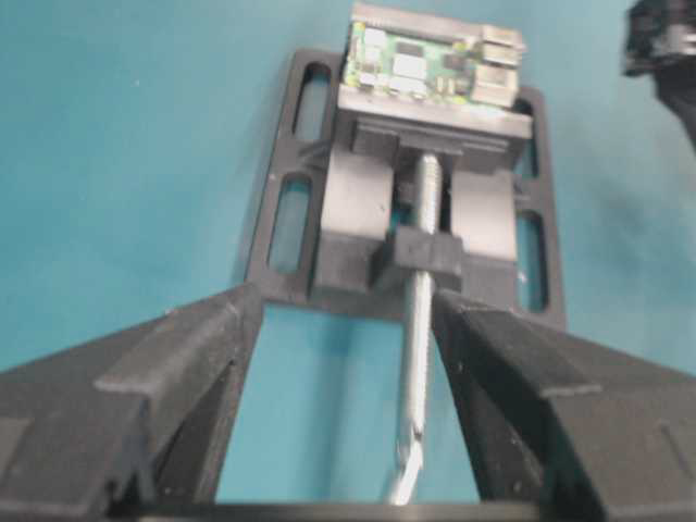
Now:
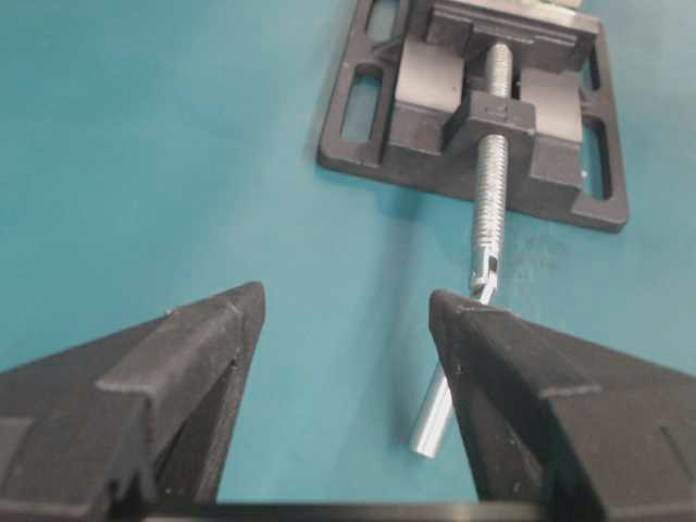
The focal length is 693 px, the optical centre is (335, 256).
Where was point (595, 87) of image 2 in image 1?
[534, 174]
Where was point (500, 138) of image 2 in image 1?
[427, 278]
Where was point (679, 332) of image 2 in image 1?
hidden
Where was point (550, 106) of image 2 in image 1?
[482, 216]
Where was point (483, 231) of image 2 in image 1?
[410, 394]
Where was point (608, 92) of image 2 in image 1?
[547, 181]
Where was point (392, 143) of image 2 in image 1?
[318, 282]
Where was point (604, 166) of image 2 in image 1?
[542, 269]
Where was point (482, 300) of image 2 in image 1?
[406, 480]
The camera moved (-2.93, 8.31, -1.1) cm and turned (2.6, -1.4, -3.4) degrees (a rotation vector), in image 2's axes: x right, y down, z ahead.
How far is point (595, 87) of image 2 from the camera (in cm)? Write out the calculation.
Same point in image 1: (534, 174)
Lens distortion: small
With the camera's turn undone = (534, 174) rotated by (-2.6, 1.4, 3.4) degrees = (555, 218)
Disparity in y = 218 − 87 = 131 px
Pixels from centre = 218 − 256 = -38 px
Depth = (focal length × move down − pixels from centre × move ahead) ÷ disparity = (693 × 8.31 − (-38) × (-1.1)) ÷ 131 = (5758.83 − 41.8) ÷ 131 = 5717.03 ÷ 131 = 43.6 cm
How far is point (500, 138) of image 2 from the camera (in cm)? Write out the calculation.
Same point in image 1: (427, 278)
Lens distortion: small
With the camera's turn undone = (427, 278) rotated by (-2.6, 1.4, 3.4) degrees = (442, 316)
Disparity in y = 316 − 138 = 178 px
Pixels from centre = 316 − 256 = 60 px
Depth = (focal length × move down − pixels from centre × move ahead) ÷ disparity = (693 × 8.31 − 60 × (-1.1)) ÷ 178 = (5758.83 − (-66)) ÷ 178 = 5824.83 ÷ 178 = 32.7 cm
